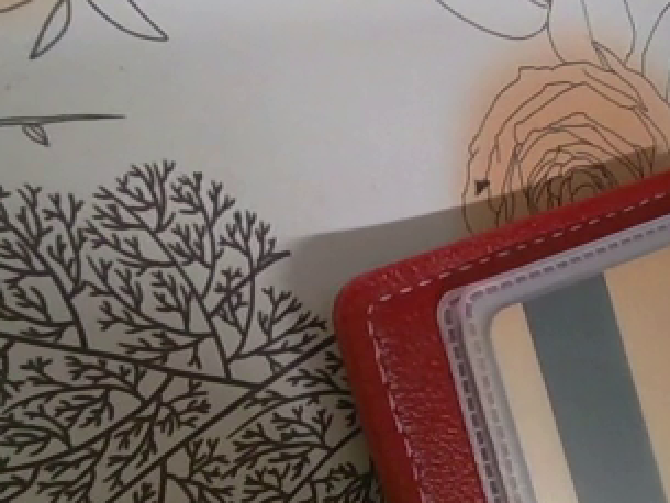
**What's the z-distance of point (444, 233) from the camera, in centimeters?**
About 10.8 cm.

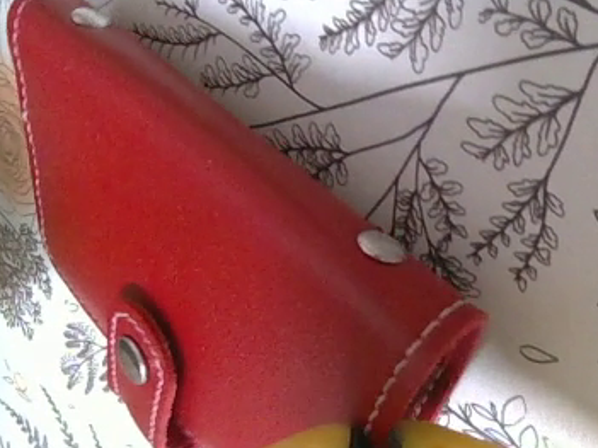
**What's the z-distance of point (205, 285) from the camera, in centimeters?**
About 10.9 cm.

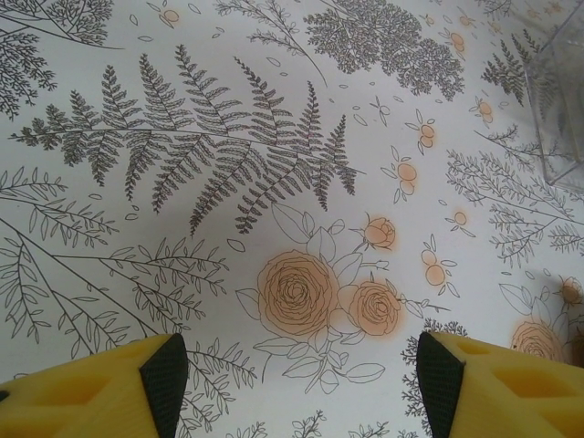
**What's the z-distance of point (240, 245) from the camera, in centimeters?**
About 16.4 cm.

